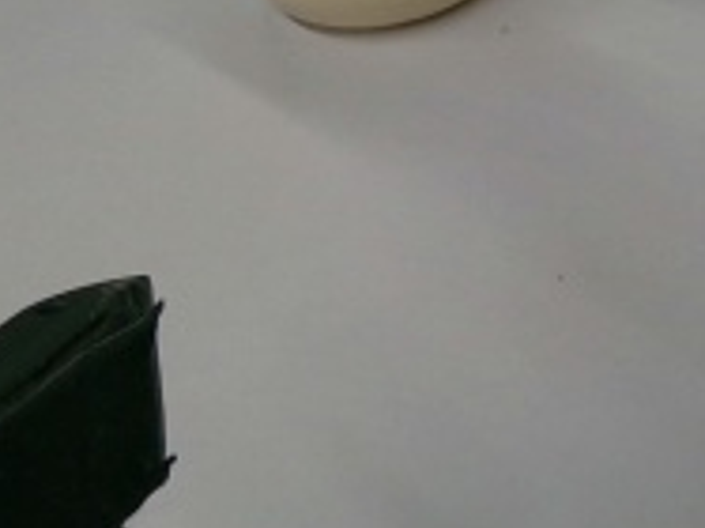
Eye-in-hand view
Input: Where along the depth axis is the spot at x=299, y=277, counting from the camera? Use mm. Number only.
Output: 228
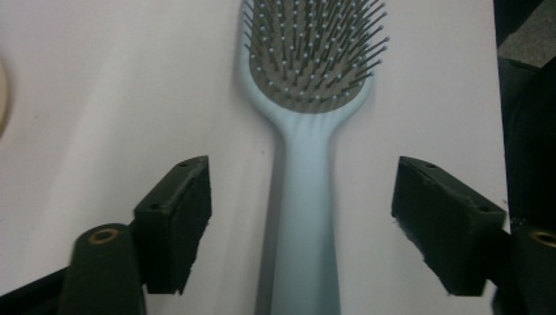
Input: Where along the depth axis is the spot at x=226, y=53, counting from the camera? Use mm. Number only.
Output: 172
